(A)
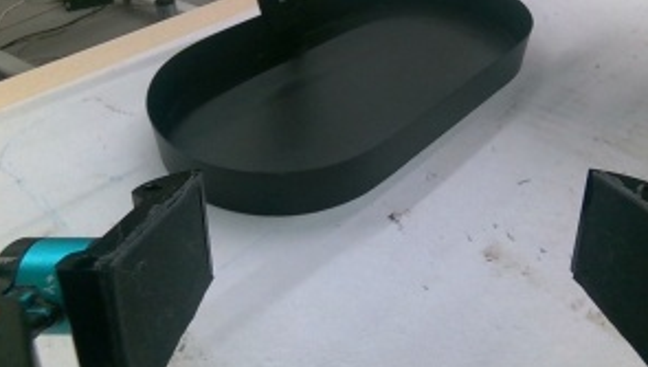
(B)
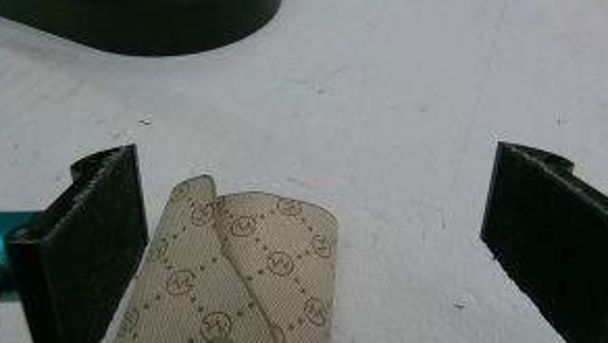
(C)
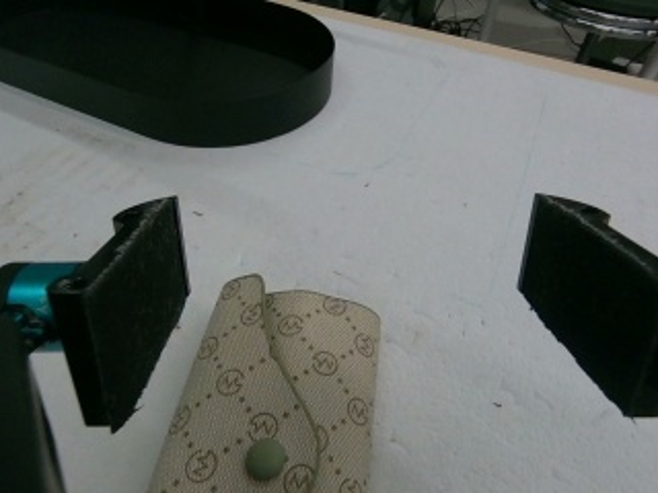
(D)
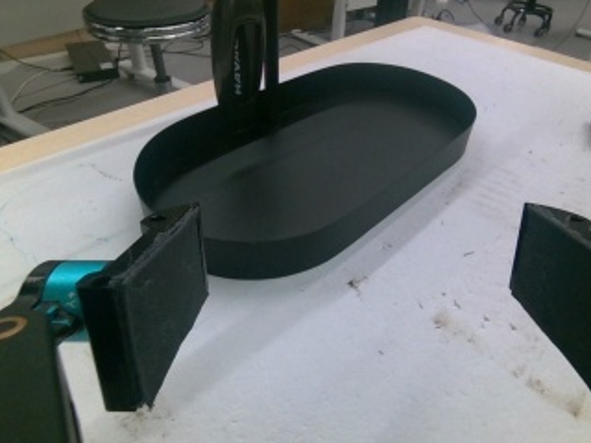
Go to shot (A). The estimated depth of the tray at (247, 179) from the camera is 23.0 centimetres.
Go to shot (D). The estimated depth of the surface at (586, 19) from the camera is 272.0 centimetres.
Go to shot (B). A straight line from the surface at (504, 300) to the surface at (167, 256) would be 11.7 centimetres long.
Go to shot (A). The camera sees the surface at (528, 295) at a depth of 20.9 centimetres.
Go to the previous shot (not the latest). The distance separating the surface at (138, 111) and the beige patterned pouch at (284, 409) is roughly 20.0 centimetres.
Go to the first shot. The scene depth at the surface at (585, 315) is 20.1 centimetres.
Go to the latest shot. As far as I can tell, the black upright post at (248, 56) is 28.9 centimetres from the camera.
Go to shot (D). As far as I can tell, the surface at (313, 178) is 30.2 centimetres from the camera.
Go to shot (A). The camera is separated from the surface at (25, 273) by 8.1 centimetres.
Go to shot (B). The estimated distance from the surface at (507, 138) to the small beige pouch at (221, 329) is 17.0 centimetres.
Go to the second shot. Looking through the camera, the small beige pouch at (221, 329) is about 11.7 centimetres away.
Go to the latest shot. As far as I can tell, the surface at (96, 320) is 7.0 centimetres from the camera.
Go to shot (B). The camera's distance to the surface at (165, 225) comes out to 14.3 centimetres.
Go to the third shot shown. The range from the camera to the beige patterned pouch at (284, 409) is 12.8 centimetres.
